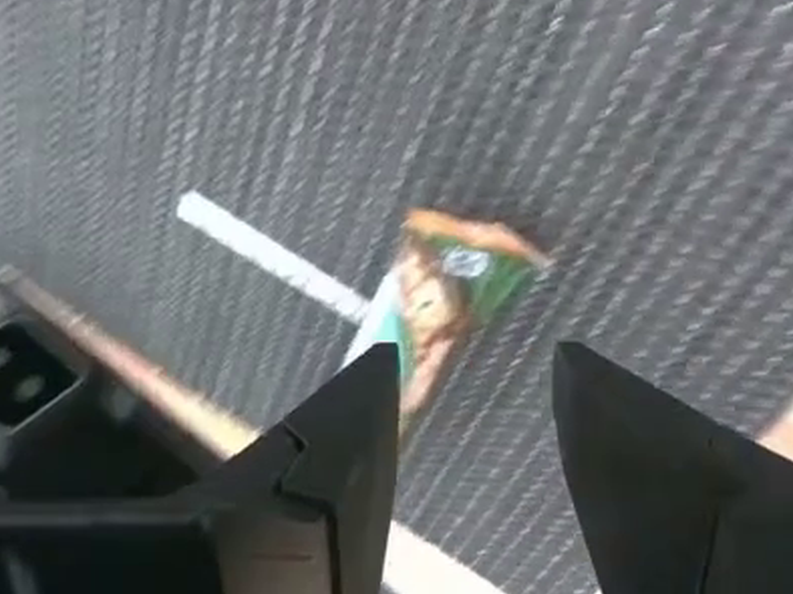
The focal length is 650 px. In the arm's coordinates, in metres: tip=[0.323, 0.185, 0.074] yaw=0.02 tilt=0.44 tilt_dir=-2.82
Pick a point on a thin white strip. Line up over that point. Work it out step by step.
Thin white strip: pixel (272, 262)
Going straight down, the gripper lands at: (581, 189)
Offset right in the picture ~ -0.103 m
Offset up in the picture ~ -0.044 m
Picture right, in the arm's axes = (cos(yaw), sin(yaw)) = (cos(0.02), sin(0.02)) = (1.000, 0.020)
Picture up, in the arm's axes = (-sin(yaw), cos(yaw)) = (-0.020, 1.000)
Move = offset right * picture right + offset up * picture up = -0.103 * (1.000, 0.020) + (-0.044) * (-0.020, 1.000) = (-0.102, -0.046) m
New position = tip + move = (0.323, 0.185) + (-0.102, -0.046) = (0.221, 0.139) m
Distance to move = sqrt((-0.102)**2 + (-0.046)**2) = 0.112 m
Lined up before the move (within 0.02 m)? 0.112 >= 0.02, so no
